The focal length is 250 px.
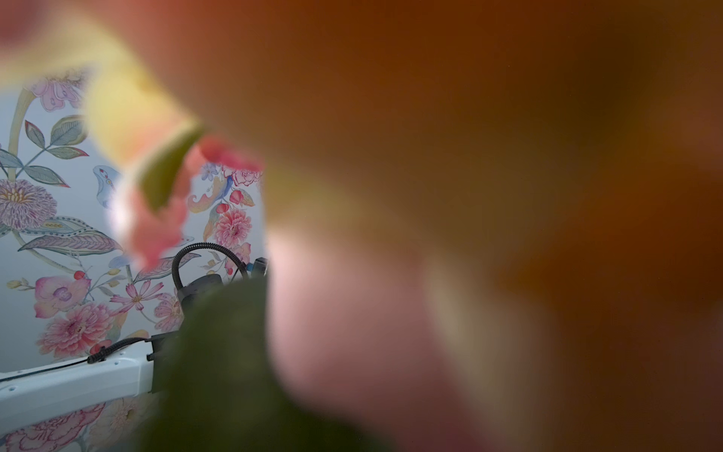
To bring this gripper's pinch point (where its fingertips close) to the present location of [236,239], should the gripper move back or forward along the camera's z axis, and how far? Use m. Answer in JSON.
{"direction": "forward", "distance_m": 0.774}

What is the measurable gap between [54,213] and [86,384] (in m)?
0.414

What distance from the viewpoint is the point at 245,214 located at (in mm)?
885

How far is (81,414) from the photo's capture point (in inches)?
24.55

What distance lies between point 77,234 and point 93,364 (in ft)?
1.225

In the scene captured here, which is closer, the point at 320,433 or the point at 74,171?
the point at 320,433

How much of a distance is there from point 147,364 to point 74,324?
401 mm

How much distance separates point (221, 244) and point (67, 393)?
0.530 m

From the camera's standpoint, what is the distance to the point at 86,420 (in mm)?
630

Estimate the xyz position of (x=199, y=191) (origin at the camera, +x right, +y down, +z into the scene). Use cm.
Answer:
(-46.2, -7.1, 76.3)

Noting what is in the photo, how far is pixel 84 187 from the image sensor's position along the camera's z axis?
572 millimetres

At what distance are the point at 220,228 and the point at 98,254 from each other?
286 mm

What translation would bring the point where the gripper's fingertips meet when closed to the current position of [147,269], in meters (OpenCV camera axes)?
(-0.559, 0.084, 0.592)

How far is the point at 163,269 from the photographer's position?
2.352ft

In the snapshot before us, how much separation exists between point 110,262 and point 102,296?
0.081m

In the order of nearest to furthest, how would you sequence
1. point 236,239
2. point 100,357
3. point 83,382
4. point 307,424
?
point 307,424 < point 83,382 < point 100,357 < point 236,239

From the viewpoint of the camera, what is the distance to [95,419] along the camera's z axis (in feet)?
2.108

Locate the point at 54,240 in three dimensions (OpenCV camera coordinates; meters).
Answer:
(-0.648, 0.049, 0.547)

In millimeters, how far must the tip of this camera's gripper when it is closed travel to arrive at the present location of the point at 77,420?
948

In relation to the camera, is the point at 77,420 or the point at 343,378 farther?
the point at 77,420

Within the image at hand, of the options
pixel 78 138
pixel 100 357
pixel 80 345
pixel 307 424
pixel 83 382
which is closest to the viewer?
pixel 307 424

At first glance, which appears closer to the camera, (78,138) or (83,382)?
(83,382)

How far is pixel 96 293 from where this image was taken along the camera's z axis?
0.614 meters

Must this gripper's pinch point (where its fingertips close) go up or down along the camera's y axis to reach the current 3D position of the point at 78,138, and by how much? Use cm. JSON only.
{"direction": "up", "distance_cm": 21.1}

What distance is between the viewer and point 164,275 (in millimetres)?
719

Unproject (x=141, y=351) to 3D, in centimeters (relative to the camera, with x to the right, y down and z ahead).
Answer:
(-32.9, 19.6, 39.3)

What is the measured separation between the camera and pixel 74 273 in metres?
0.579
